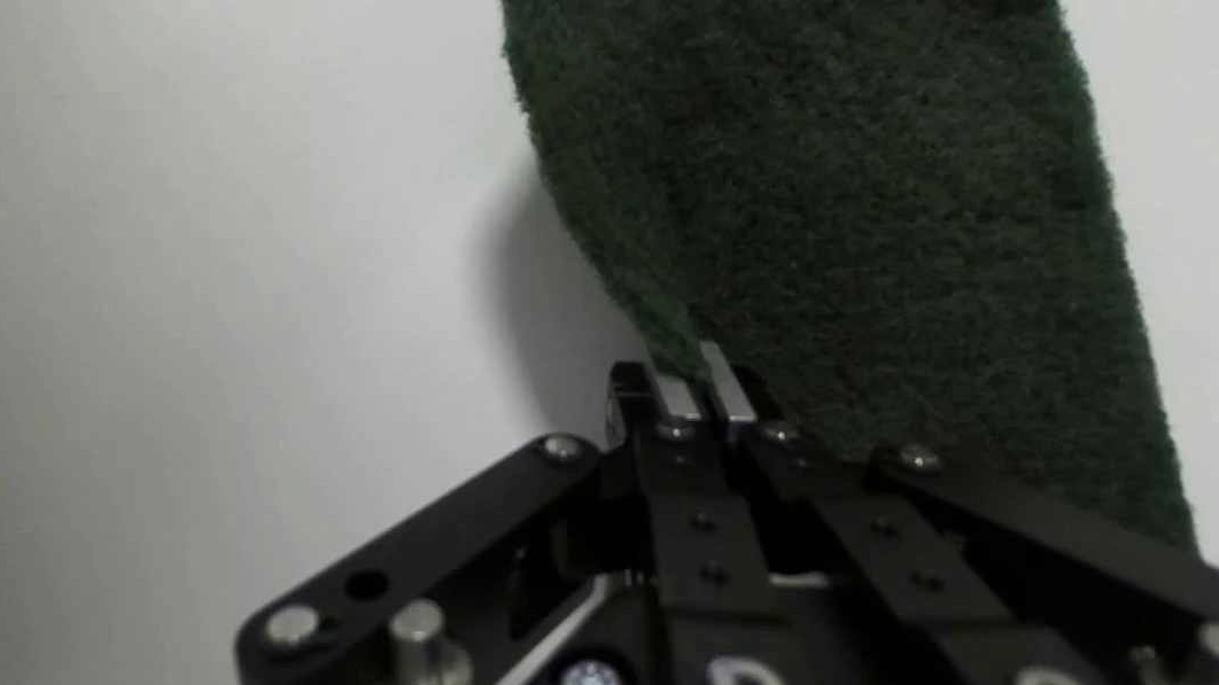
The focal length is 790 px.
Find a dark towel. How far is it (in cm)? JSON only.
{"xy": [902, 172], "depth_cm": 16.4}
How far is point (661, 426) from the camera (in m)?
0.129
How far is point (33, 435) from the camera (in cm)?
19.8
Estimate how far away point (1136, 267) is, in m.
0.172
